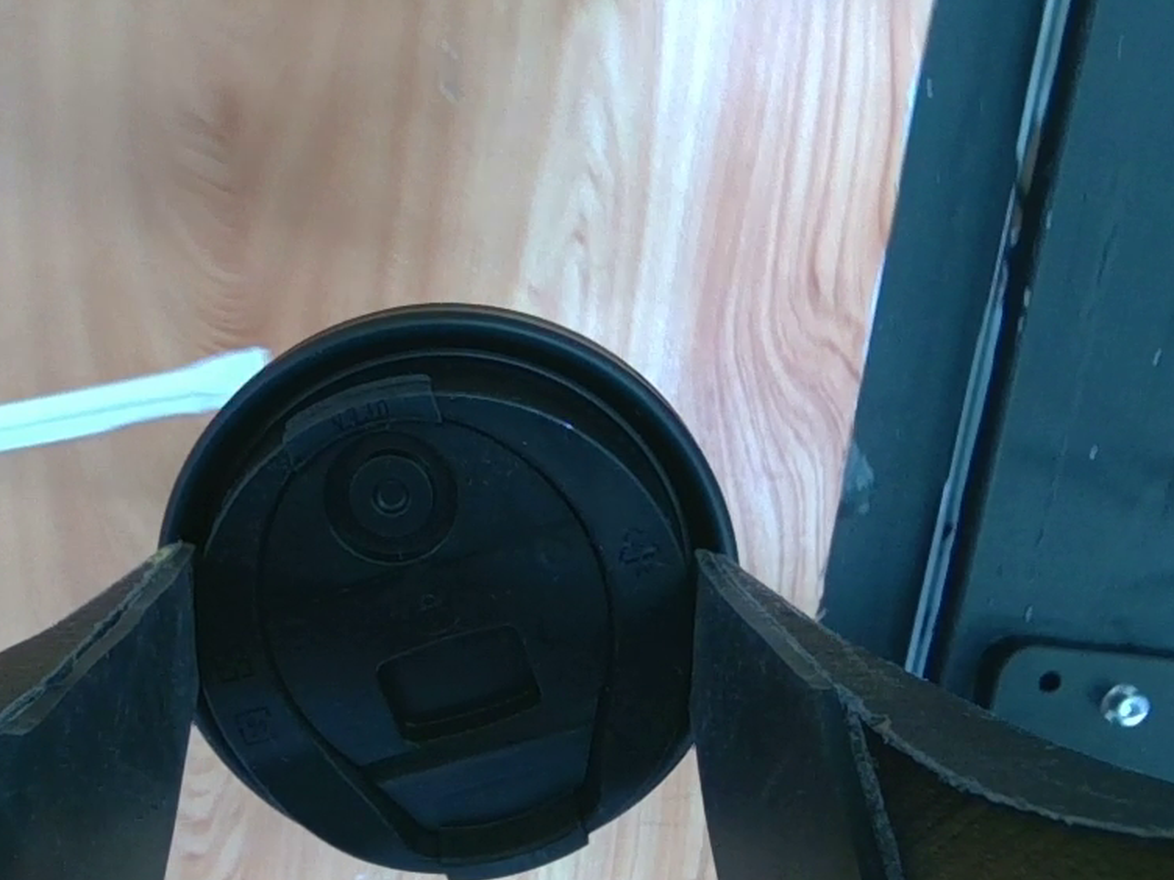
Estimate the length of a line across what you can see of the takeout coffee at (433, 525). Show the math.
Actual size ≈ 8.0 cm
Edges: (417, 870), (444, 311)
Size in pixels = sqrt((444 - 417)^2 + (870 - 311)^2) = 560 px
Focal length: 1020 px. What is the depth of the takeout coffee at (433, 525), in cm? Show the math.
Depth = focal length * actual size / size in pixels = 1020 * 8.0 / 560 = 14.6 cm
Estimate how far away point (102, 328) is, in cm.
26.3
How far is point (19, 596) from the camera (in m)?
0.28
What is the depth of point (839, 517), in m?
0.29
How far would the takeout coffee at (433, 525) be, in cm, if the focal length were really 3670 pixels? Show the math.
Depth = focal length * actual size / size in pixels = 3670 * 8.0 / 560 = 52.4 cm
